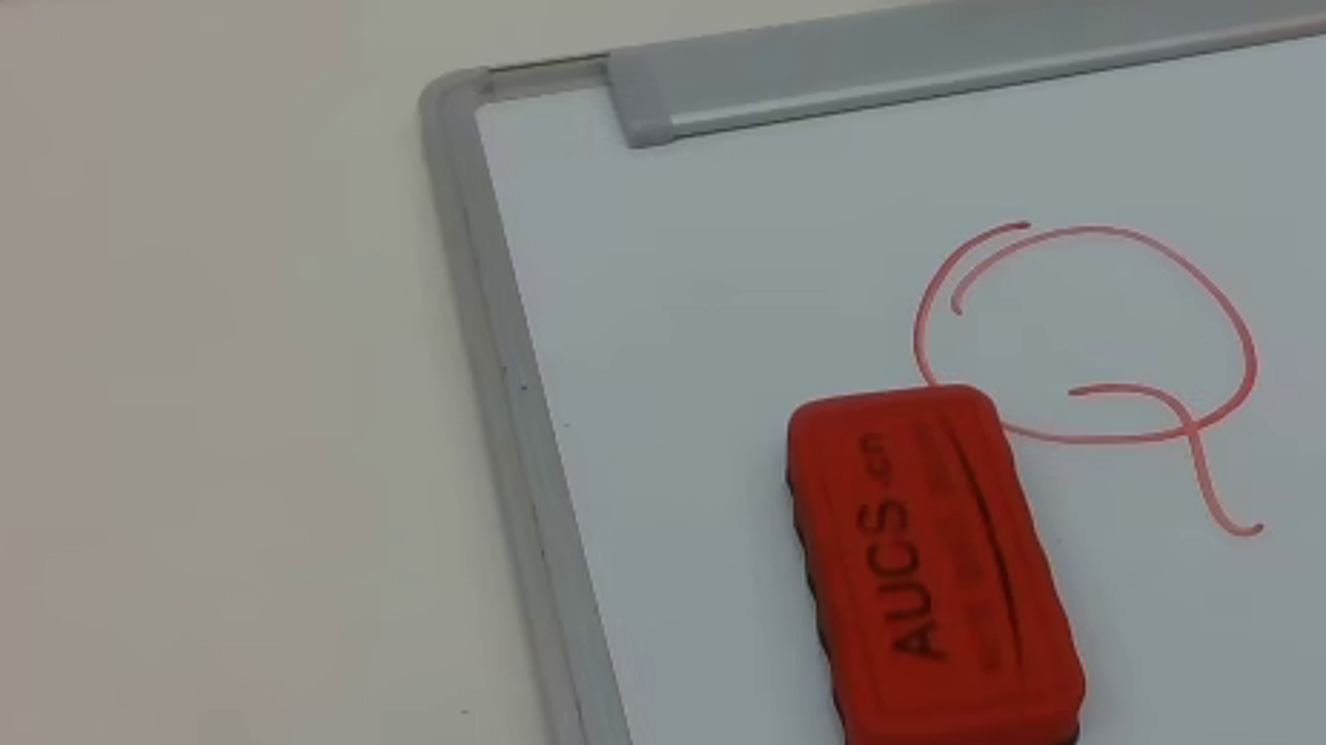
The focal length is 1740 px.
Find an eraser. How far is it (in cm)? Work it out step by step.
Location: (932, 585)
Edge pixels: (818, 606), (1045, 556)
Span in the image = √((1045 − 818)² + (606 − 556)²) = 232 px
Actual span ≈ 5.9 cm
Distance from the camera = focal length × actual span ÷ span in the image = 1740 × 5.9 ÷ 232 = 44.2 cm
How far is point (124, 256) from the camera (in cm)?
52.8
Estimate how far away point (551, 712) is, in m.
0.429
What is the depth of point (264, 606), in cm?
44.7
